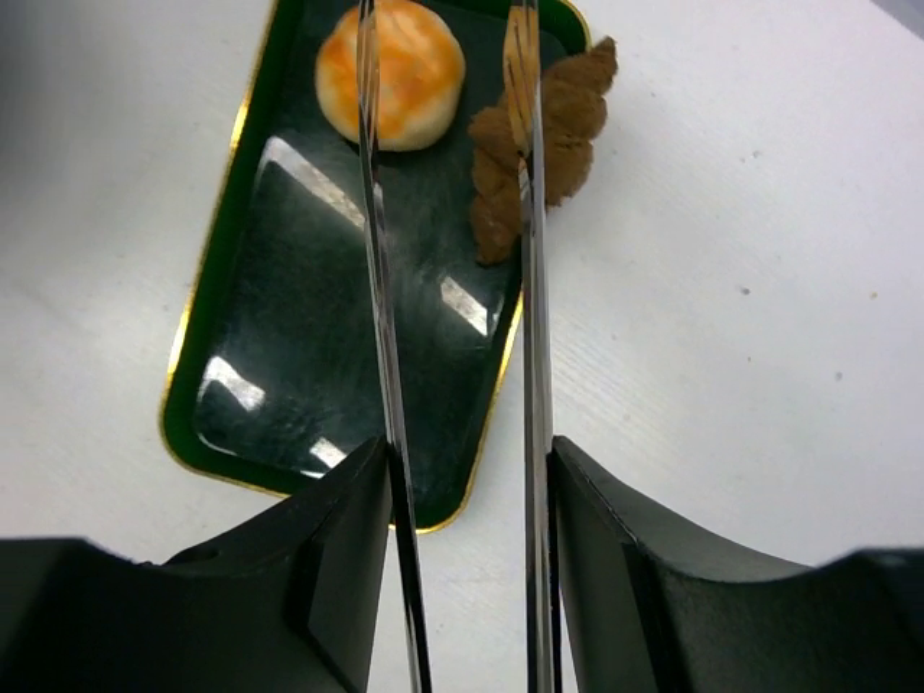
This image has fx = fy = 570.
**Question:** aligned with the bun near <422, 61> within 0.05 m? Write 1 for yes and 0 for no.
**Answer:** 1

**Question:** Where does the tray near <270, 397> sit laterally compared with the fingertips? Answer in a sentence.
**Answer:** It comes to 0.119 m left.

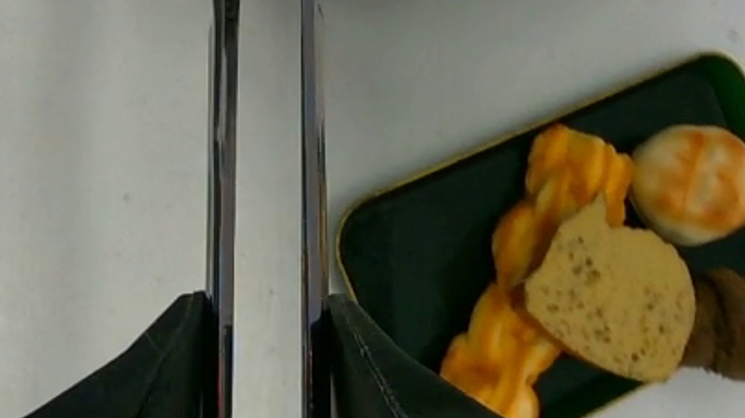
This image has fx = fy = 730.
**Question:** Where does the dark tray near <415, 242> sit laterally compared with the fingertips? Answer in a sentence.
**Answer:** It comes to 0.090 m right.

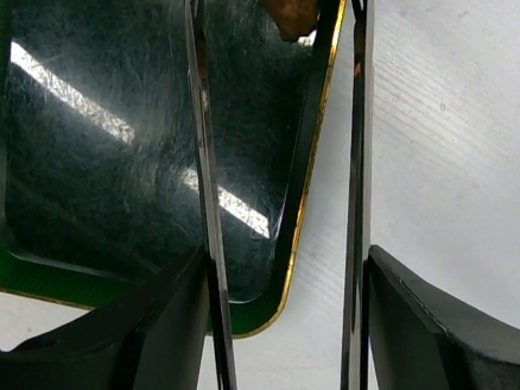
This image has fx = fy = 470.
**Question:** Where does the tray near <75, 187> sit laterally compared with the fingertips? Answer in a sentence.
**Answer:** It comes to 0.116 m left.

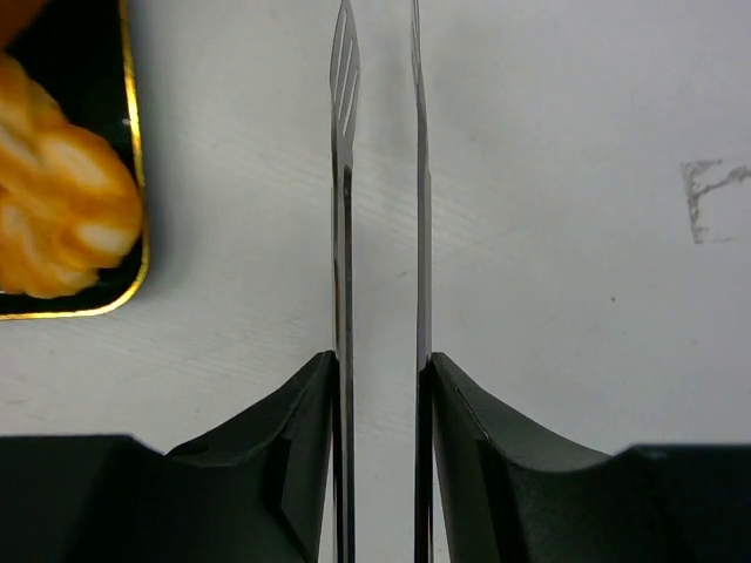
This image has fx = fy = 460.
**Question:** Where does the bread near <72, 208> sit laterally compared with the fingertips? Answer in a sentence.
**Answer:** It comes to 0.129 m left.

